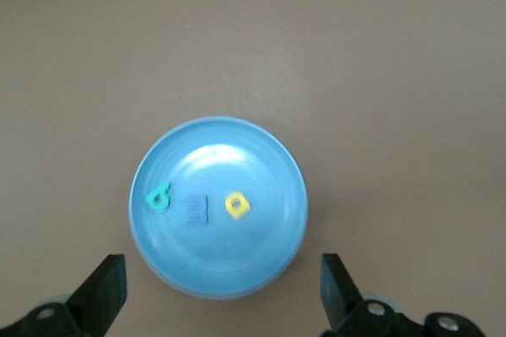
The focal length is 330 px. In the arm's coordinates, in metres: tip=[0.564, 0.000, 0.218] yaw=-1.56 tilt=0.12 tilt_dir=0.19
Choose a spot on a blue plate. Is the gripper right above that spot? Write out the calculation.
Blue plate: at (219, 200)
Where the gripper would land: (241, 194)
Offset right in the image ≈ -0.026 m
Offset up in the image ≈ -0.007 m
Image right, in the arm's axes = (cos(yaw), sin(yaw)) = (cos(-1.56), sin(-1.56)) = (0.011, -1.000)
Image up, in the arm's axes = (-sin(yaw), cos(yaw)) = (1.000, 0.011)
Move = offset right * image right + offset up * image up = -0.026 * (0.011, -1.000) + (-0.007) * (1.000, 0.011) = (-0.007, 0.026) m
Goal = tip + move = (0.564, 0.000) + (-0.007, 0.026) = (0.557, 0.026) m
Distance to move = sqrt((-0.007)^2 + 0.026^2) = 0.027 m
Lined up (within 0.02 m)? 0.027 >= 0.02, so no
